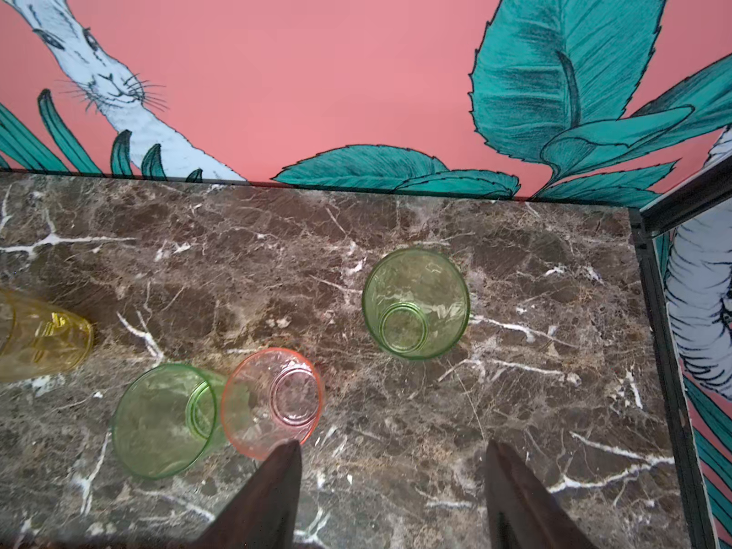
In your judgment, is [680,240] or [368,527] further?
[680,240]

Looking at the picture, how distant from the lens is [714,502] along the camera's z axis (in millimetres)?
326

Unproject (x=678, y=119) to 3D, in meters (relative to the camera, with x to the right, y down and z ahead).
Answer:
(0.316, -0.147, 0.291)

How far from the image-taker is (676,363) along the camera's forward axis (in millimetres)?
381

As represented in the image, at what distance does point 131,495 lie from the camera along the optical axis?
0.330 m

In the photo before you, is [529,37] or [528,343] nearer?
[529,37]

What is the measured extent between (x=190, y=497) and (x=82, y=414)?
0.489 feet

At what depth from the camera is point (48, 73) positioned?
323mm

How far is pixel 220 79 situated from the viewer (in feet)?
1.023

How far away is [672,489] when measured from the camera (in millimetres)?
300

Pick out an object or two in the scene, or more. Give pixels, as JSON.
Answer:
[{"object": "tall green glass", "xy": [416, 304]}, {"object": "pink glass", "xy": [271, 399]}]

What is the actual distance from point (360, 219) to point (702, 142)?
0.391 meters

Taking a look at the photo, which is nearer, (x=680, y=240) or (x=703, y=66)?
(x=703, y=66)

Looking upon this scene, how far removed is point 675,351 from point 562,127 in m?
0.329

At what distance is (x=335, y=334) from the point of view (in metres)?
0.368

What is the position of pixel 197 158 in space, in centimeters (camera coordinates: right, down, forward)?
(-21.1, -13.7, 41.4)

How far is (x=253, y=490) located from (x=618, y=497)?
41.3cm

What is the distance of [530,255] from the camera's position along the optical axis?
1.265ft
